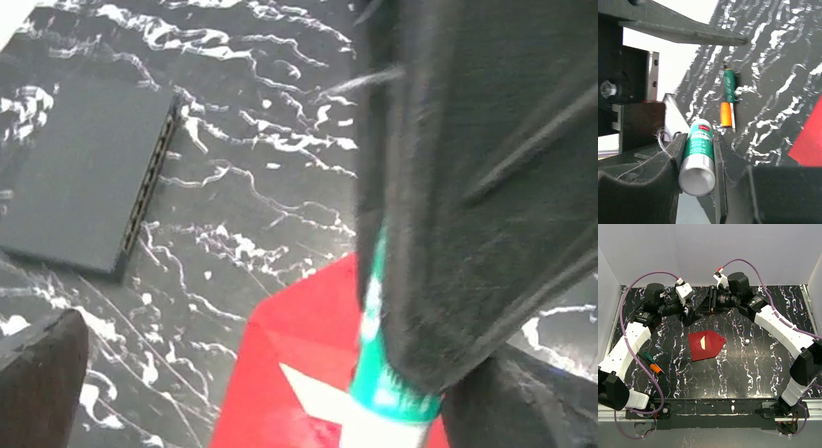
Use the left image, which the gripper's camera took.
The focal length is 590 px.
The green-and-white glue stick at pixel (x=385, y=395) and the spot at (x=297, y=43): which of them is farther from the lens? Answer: The more distant is the spot at (x=297, y=43).
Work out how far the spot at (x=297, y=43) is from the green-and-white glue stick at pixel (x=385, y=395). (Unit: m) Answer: Just about 0.447 metres.
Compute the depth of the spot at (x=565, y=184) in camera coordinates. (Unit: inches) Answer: Somewhere near 3.8 inches.
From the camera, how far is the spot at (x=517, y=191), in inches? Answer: Maybe 3.8 inches.
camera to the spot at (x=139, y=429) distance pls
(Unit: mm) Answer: I'd estimate 394 millimetres.
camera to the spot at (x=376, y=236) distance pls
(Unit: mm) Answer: 122 millimetres from the camera.
